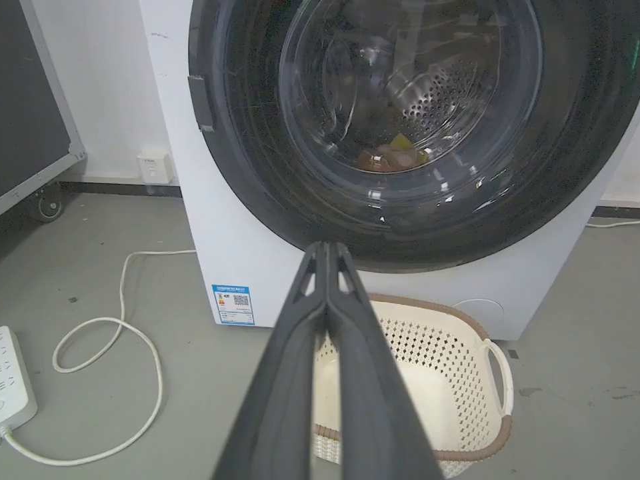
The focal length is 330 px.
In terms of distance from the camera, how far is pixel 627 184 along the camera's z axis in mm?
969

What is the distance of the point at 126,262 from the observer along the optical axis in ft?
2.859

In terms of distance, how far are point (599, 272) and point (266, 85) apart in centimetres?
96.6

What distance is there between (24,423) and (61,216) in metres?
0.729

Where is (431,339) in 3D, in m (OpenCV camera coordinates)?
(0.200, 0.180, 0.583)

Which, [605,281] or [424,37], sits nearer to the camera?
[424,37]

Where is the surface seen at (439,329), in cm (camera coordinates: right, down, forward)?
(20.9, 15.7, 56.5)

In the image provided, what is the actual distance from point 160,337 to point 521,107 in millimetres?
741

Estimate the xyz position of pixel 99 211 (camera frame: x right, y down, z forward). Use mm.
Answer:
(-727, -96, 1085)

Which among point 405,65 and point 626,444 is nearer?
point 405,65

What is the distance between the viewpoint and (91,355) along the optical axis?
25.58 inches

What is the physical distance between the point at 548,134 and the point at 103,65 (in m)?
1.106

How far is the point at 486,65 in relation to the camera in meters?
0.372

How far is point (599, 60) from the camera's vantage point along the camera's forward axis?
1.024 feet

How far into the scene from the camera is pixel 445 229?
43.9cm

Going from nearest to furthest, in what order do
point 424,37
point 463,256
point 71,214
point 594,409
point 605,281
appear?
point 424,37
point 463,256
point 594,409
point 605,281
point 71,214

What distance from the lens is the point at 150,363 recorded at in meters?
0.635

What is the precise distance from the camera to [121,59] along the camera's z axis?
898mm

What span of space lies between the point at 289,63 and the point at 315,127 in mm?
85

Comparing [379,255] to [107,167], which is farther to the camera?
[107,167]

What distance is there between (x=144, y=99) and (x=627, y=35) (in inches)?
42.81

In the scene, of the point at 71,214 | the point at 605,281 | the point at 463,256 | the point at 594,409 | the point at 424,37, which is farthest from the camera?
the point at 71,214

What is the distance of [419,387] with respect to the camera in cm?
59.1
